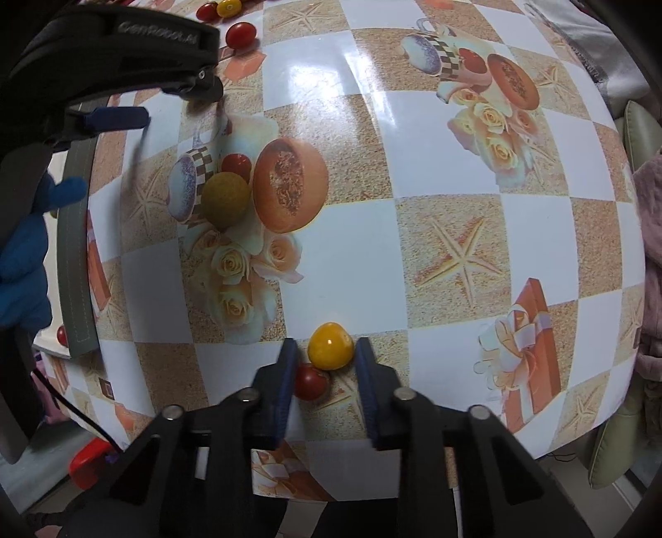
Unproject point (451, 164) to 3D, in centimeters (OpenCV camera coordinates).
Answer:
(6.7, -6.2, 11.3)

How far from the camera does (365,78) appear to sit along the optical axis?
113mm

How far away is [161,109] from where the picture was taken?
13.2 centimetres

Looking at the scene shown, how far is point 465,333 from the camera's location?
4.69 inches

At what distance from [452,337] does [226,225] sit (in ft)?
0.428

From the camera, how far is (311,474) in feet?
0.446

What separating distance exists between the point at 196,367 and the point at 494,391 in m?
0.186

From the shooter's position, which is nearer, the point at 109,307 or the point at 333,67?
the point at 333,67

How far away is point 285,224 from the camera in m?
0.128

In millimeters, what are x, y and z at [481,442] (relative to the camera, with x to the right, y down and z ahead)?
(44, 45, 51)

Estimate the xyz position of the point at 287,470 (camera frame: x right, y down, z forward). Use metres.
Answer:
(-0.025, 0.128, 0.138)

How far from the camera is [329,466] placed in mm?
134

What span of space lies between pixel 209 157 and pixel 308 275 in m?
0.095

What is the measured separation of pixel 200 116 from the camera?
0.421 ft

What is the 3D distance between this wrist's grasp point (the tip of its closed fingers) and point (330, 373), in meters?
0.013

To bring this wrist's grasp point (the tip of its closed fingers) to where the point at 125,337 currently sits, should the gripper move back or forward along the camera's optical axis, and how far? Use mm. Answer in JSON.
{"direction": "forward", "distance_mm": 23}

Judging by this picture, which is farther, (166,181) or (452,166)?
(166,181)

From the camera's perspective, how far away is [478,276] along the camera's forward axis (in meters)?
0.116

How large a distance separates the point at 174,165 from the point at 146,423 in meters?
0.210

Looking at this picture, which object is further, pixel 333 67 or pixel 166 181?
pixel 166 181

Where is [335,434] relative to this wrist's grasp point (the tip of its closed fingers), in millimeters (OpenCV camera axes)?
(5, 54, 4)

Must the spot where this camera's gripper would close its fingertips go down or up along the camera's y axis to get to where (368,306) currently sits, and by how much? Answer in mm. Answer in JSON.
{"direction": "up", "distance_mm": 24}

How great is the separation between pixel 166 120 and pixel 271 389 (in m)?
0.192

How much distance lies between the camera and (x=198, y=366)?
0.470 feet

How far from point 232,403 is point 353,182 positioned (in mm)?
111
